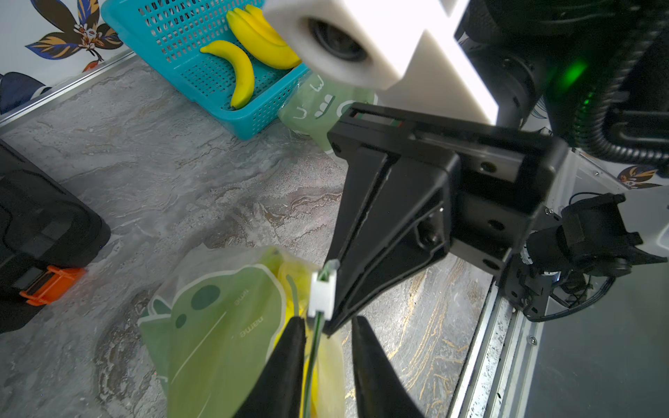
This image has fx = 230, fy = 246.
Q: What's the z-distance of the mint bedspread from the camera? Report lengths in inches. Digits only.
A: Not in frame.
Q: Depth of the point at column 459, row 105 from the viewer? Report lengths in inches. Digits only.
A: 4.1
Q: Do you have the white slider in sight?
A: Yes.
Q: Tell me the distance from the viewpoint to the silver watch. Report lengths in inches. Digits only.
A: Not in view.
